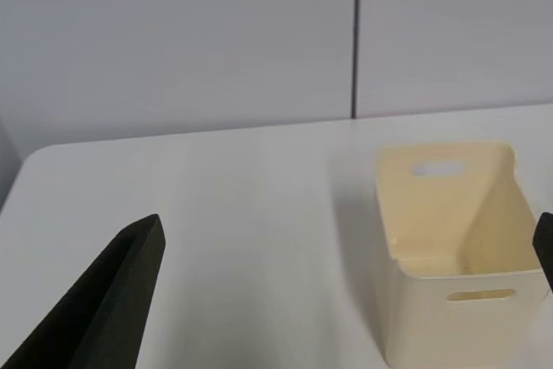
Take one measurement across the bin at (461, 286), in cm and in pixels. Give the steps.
Actual span ≈ 16.0 cm
Edge pixels: (453, 144), (466, 367)
Span in pixels = √((466 − 453)² + (367 − 144)²) = 223 px
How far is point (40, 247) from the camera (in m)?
0.459
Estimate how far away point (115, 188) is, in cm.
51.0
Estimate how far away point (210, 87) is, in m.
0.540
